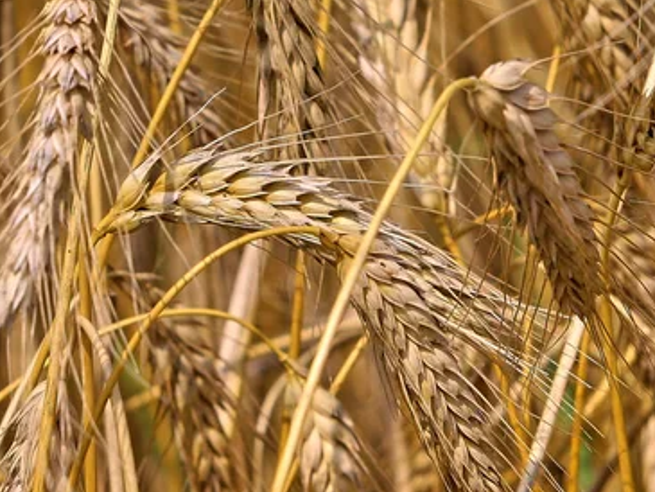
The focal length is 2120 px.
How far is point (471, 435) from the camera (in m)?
0.35
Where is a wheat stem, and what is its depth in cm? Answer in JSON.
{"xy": [535, 458], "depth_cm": 39.6}
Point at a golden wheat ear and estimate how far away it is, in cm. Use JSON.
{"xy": [541, 182], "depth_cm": 33.4}
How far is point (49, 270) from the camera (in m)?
0.37
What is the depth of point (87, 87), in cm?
36.1
